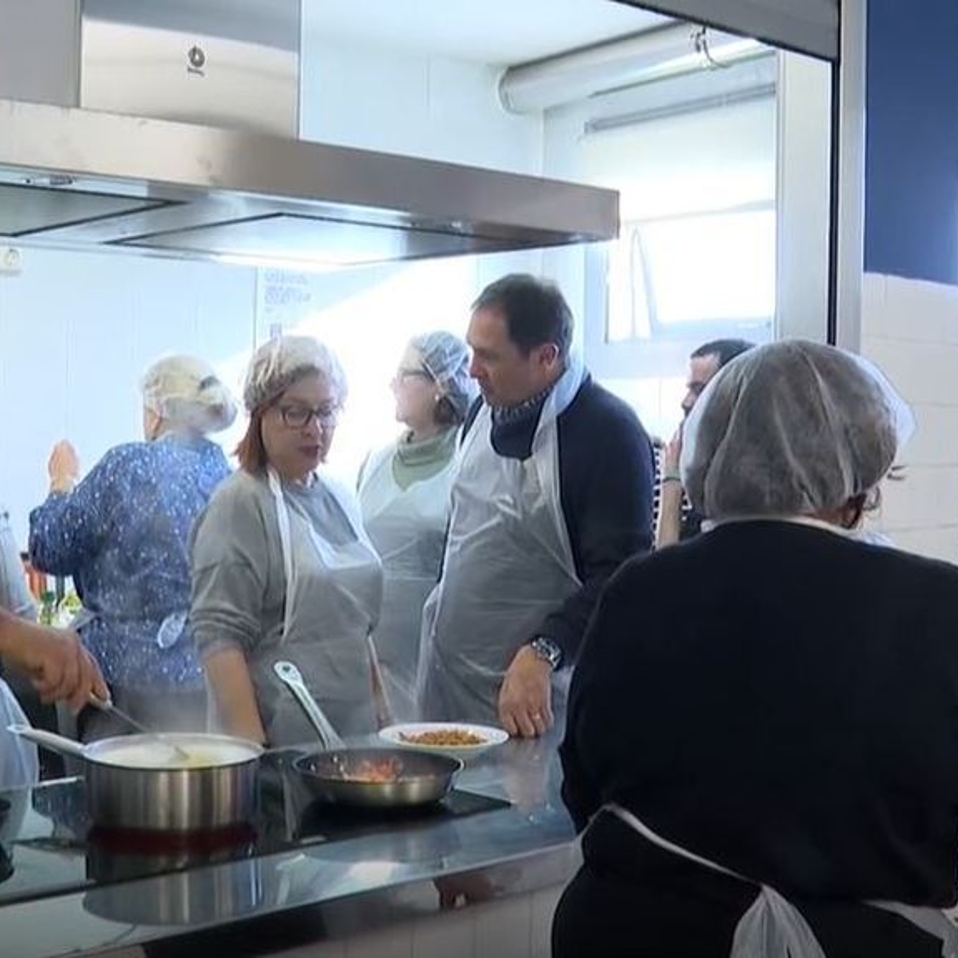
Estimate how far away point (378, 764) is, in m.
2.02
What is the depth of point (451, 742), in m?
2.34
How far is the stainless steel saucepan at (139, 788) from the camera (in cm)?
183.0
